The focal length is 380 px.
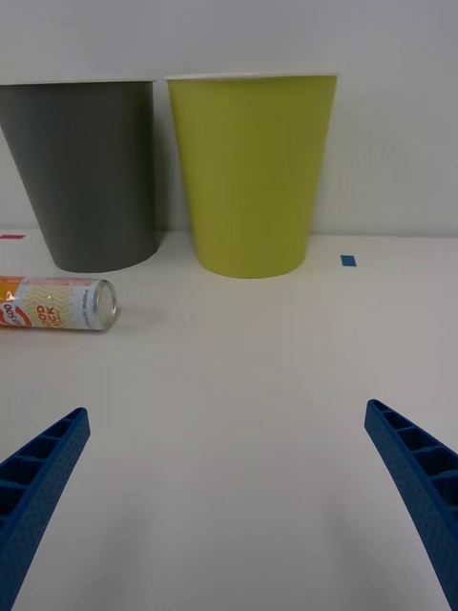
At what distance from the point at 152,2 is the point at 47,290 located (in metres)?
0.404

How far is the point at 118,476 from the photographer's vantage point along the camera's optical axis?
9.72 inches

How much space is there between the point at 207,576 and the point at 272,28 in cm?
58.7

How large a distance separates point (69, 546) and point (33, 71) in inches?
24.12

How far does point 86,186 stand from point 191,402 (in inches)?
11.80

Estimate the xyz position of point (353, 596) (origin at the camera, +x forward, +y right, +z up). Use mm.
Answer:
(186, 63, -146)

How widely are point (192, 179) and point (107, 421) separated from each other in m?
0.297

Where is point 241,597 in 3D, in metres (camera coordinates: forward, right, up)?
(0.187, 0.007, -0.147)

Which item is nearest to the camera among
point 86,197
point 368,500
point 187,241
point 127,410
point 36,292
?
point 368,500

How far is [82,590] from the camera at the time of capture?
19.1 centimetres

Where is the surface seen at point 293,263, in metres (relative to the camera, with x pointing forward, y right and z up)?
(0.506, 0.089, 0.057)

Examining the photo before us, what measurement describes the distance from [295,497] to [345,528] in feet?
0.107

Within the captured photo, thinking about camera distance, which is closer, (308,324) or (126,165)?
(308,324)

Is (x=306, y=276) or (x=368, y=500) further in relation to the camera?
(x=306, y=276)

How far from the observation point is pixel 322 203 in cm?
60.5

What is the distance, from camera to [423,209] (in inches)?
23.29

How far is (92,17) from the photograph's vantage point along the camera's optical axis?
49.8cm

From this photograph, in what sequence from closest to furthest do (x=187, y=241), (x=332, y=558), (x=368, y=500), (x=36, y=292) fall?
1. (x=332, y=558)
2. (x=368, y=500)
3. (x=36, y=292)
4. (x=187, y=241)

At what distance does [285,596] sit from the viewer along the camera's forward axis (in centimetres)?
18.7

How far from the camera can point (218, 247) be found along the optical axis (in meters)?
0.482

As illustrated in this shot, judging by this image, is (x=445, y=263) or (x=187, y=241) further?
(x=187, y=241)

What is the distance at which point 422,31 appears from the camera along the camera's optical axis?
47.1cm

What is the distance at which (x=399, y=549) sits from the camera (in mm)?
205
